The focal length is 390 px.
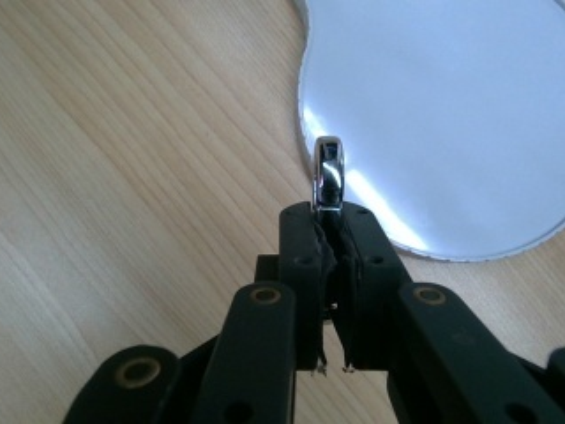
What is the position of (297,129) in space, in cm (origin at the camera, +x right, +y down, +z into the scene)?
(0.8, -4.5, 21.0)

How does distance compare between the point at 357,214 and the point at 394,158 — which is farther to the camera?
the point at 394,158

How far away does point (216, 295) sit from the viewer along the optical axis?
200mm

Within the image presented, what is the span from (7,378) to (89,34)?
0.188 metres

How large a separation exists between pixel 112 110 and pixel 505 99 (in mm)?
215

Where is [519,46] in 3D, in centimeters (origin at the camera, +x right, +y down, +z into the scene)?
(13.1, -9.1, 20.7)

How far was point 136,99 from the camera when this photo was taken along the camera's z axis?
21.3cm

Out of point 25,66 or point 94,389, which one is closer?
point 94,389

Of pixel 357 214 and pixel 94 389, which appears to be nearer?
pixel 94 389

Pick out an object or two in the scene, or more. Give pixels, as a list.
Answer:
- small metal ring (329,174)

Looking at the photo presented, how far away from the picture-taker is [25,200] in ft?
0.678

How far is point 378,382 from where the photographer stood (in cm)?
19.5

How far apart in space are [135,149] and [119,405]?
0.180m

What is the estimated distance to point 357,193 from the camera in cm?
19.4

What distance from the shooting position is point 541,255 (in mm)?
202

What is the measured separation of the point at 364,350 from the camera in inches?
3.12

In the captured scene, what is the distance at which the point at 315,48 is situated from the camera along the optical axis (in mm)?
206

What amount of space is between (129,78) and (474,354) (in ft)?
0.710
